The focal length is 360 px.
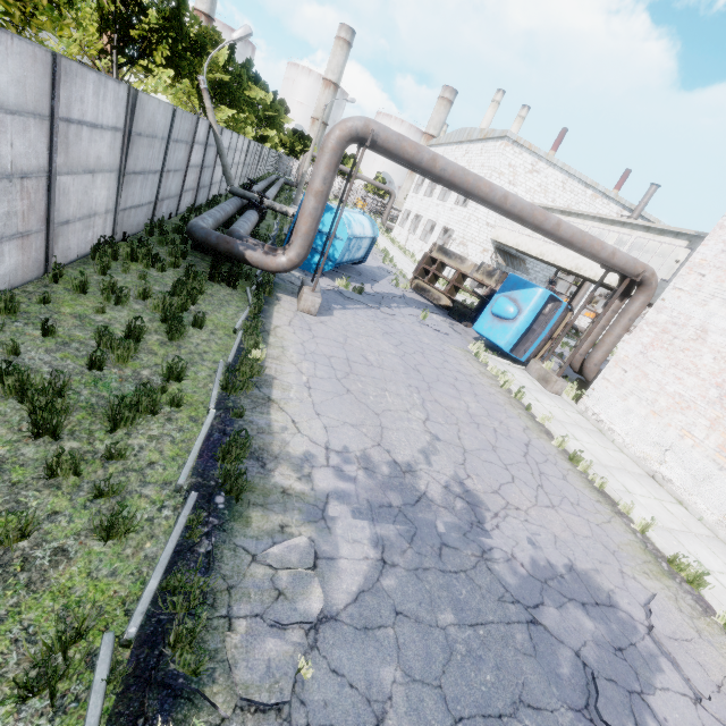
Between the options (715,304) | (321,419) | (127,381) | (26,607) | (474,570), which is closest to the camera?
(26,607)

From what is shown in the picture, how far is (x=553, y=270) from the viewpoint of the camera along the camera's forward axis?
32094 mm

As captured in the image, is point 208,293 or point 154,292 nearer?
point 154,292

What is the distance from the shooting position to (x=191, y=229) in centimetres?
991

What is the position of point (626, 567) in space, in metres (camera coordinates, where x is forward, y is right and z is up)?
(6.40, 4.65, -3.61)

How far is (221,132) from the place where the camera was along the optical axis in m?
18.2

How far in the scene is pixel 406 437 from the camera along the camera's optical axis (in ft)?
23.8

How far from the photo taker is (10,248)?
235 inches

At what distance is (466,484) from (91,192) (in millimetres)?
9911

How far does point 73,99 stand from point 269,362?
5758 mm

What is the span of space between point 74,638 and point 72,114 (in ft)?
26.7

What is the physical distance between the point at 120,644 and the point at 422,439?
555 centimetres

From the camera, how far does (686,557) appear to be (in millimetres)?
6801

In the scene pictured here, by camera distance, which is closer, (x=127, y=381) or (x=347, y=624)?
(x=347, y=624)

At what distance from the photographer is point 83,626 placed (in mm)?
2914

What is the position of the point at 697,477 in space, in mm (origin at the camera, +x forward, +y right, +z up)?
(9750, 8973, -3062)

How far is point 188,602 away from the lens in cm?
321

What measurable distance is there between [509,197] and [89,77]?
10.0 metres

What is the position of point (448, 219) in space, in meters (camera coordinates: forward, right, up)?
(31.94, 7.54, 12.63)

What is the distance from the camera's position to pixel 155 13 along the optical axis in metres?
17.2

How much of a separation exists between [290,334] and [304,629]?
22.3 feet

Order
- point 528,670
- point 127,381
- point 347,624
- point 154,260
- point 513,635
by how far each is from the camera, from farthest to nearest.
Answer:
1. point 154,260
2. point 127,381
3. point 513,635
4. point 528,670
5. point 347,624

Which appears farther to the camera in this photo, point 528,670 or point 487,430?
point 487,430
